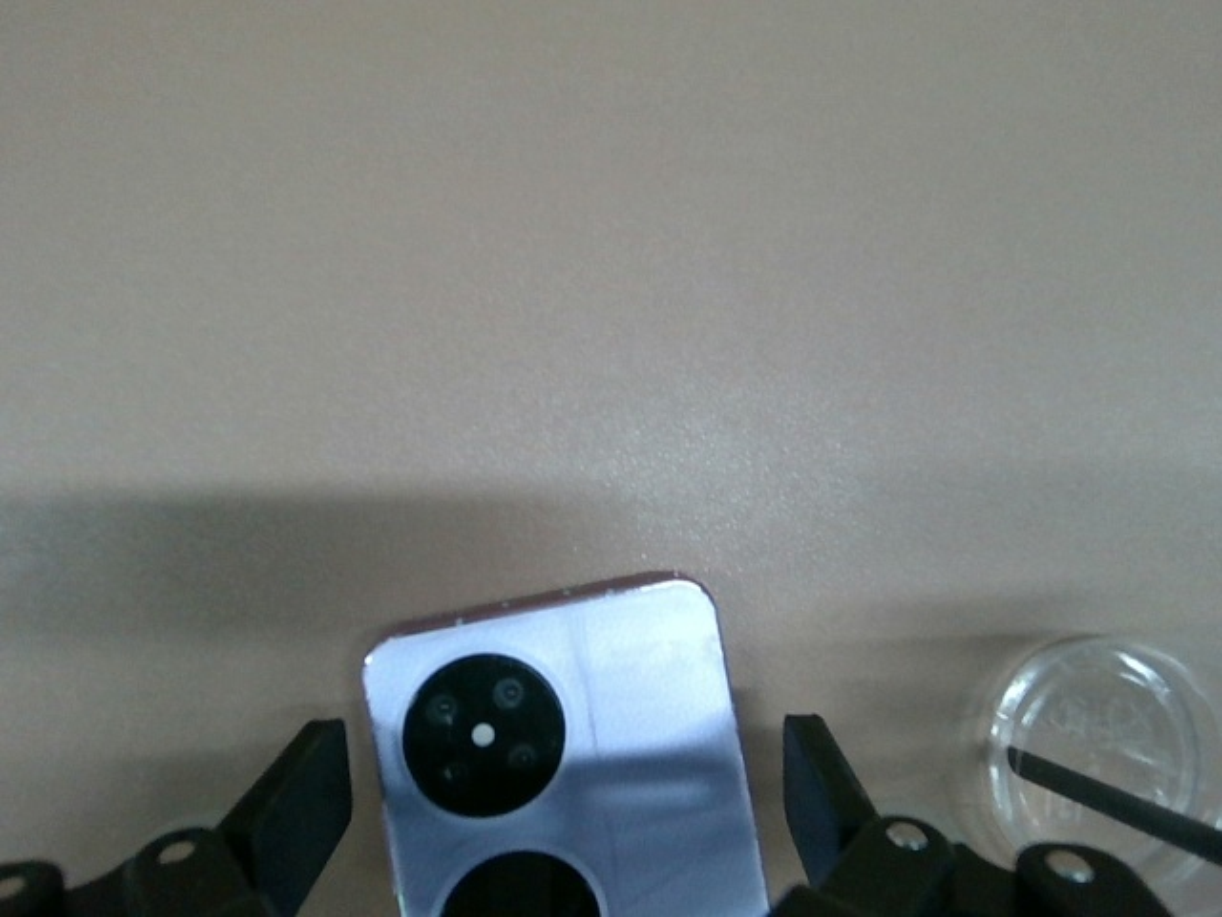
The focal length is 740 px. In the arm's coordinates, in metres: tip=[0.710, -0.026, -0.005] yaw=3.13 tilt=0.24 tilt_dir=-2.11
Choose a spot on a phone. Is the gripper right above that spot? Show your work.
Phone: pixel (554, 755)
Where the gripper would land: (566, 730)
Gap right in the picture ~ -0.003 m
Gap up in the picture ~ -0.001 m
Picture right, in the arm's axes = (cos(yaw), sin(yaw)) = (cos(3.13), sin(3.13)) = (-1.000, 0.012)
Picture up, in the arm's axes = (-sin(yaw), cos(yaw)) = (-0.012, -1.000)
Move = gap right * picture right + gap up * picture up = -0.003 * (-1.000, 0.012) + (-0.001) * (-0.012, -1.000) = (0.003, 0.001) m
Goal = tip + move = (0.710, -0.026) + (0.003, 0.001) = (0.713, -0.025) m
Length of the move = sqrt(0.003**2 + 0.001**2) = 0.003 m
Lined up (within 0.02 m)? 0.003 < 0.02, so yes
